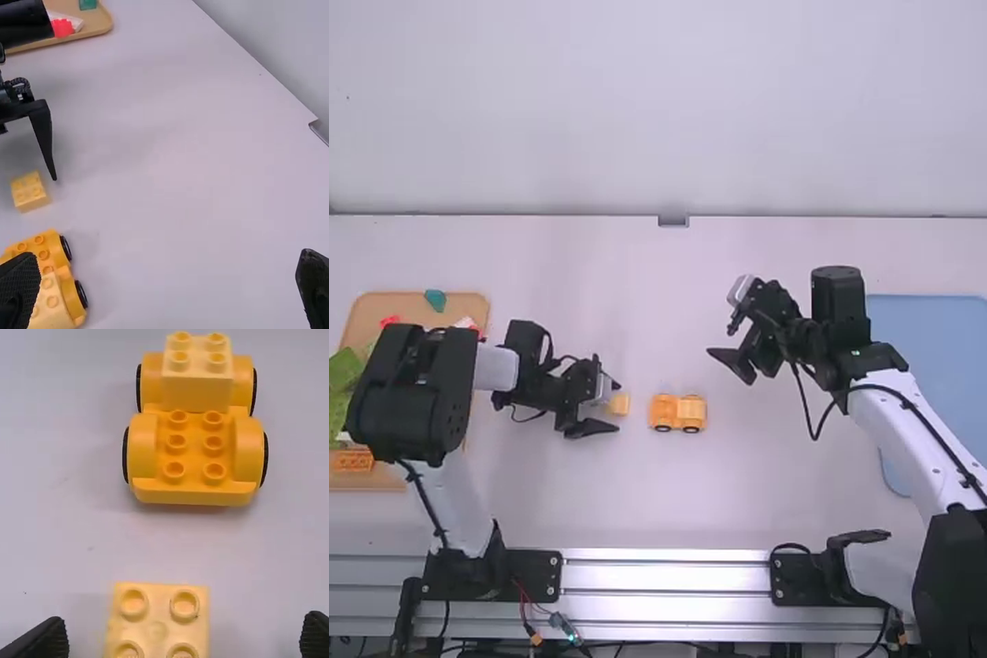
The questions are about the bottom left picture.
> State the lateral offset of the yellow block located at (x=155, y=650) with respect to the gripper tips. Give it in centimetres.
0.9 cm left.
